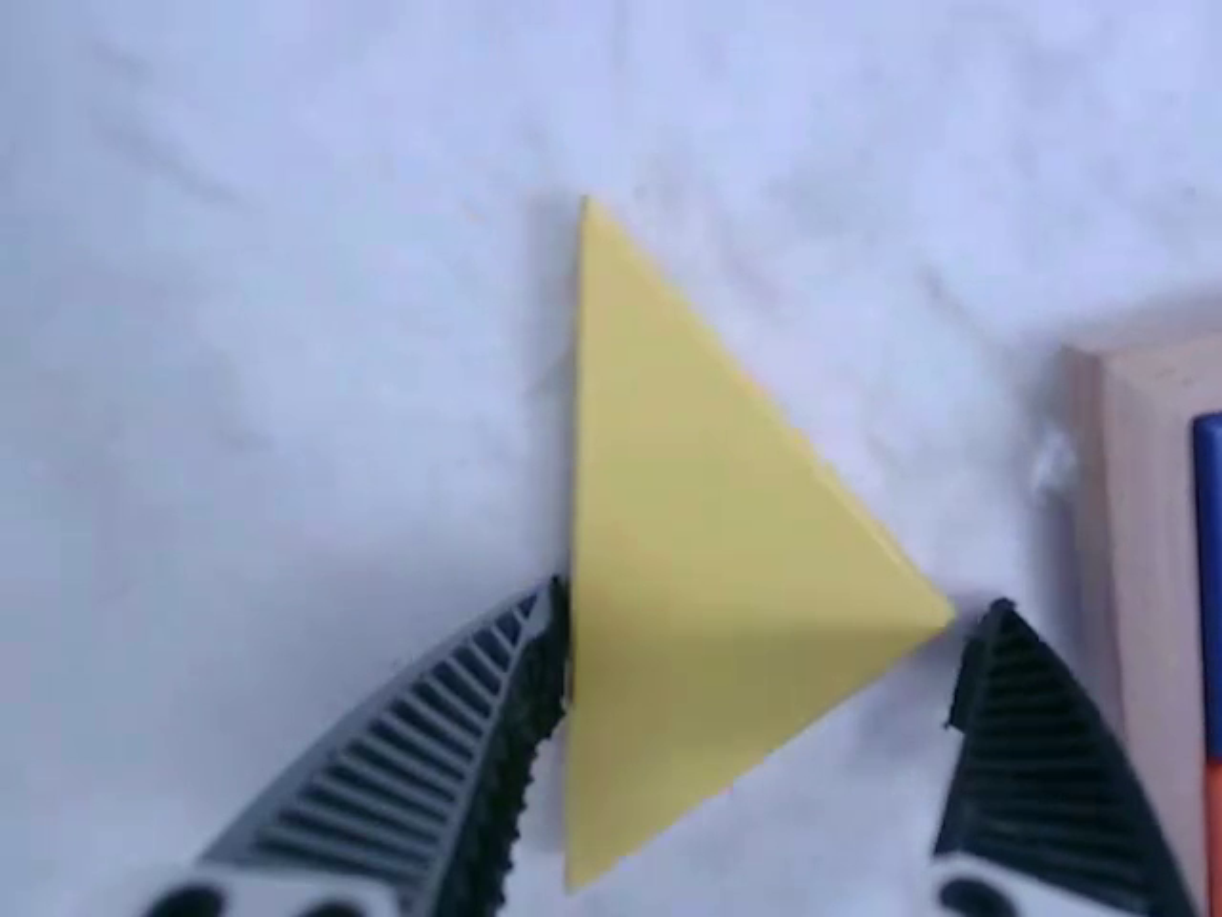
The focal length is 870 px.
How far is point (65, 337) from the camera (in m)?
0.107
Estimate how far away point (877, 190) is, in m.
0.100
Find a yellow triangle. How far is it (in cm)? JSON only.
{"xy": [745, 597], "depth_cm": 11.6}
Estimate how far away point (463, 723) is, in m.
0.099
